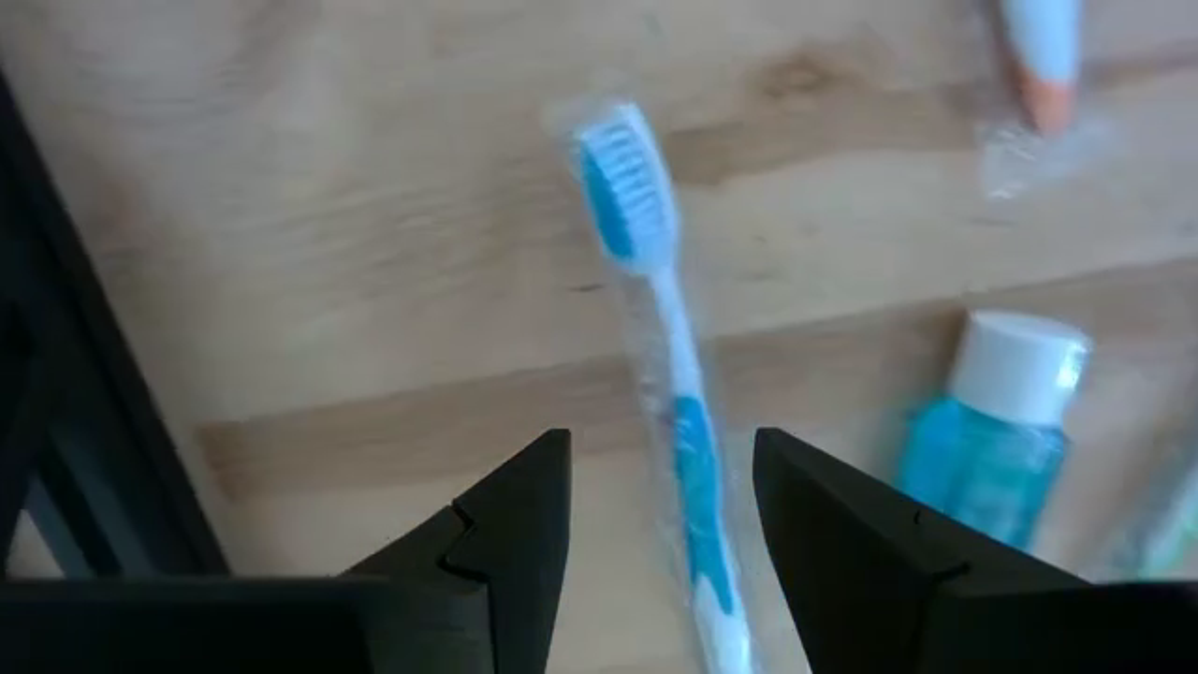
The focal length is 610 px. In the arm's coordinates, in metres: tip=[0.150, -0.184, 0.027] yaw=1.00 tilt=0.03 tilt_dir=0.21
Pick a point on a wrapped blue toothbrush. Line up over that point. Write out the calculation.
Wrapped blue toothbrush: pixel (659, 382)
Going straight down, the gripper lands at: (643, 363)
Gap right in the image ≈ 0.003 m
Gap up in the image ≈ -0.005 m
Image right, in the arm's axes = (cos(yaw), sin(yaw)) = (cos(1.00), sin(1.00)) = (0.540, 0.841)
Image up, in the arm's axes = (-sin(yaw), cos(yaw)) = (-0.841, 0.540)
Move = gap right * image right + gap up * image up = 0.003 * (0.540, 0.841) + (-0.005) * (-0.841, 0.540) = (0.006, 0.000) m
Goal = tip + move = (0.150, -0.184) + (0.006, 0.000) = (0.156, -0.184) m
Length of the move = sqrt(0.006^2 + 0.000^2) = 0.006 m
Lined up already (within 0.02 m)? 0.006 < 0.02, so yes
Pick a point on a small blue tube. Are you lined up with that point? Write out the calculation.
Small blue tube: pixel (983, 422)
Going straight down, the gripper lands at: (643, 363)
Gap right in the image ≈ 0.076 m
Gap up in the image ≈ -0.009 m
Image right, in the arm's axes = (cos(yaw), sin(yaw)) = (cos(1.00), sin(1.00)) = (0.540, 0.841)
Image up, in the arm's axes = (-sin(yaw), cos(yaw)) = (-0.841, 0.540)
Move = gap right * image right + gap up * image up = 0.076 * (0.540, 0.841) + (-0.009) * (-0.841, 0.540) = (0.049, 0.059) m
Goal = tip + move = (0.150, -0.184) + (0.049, 0.059) = (0.199, -0.125) m
Length of the move = sqrt(0.049^2 + 0.059^2) = 0.077 m
Lined up (within 0.02 m)? 0.077 >= 0.02, so no
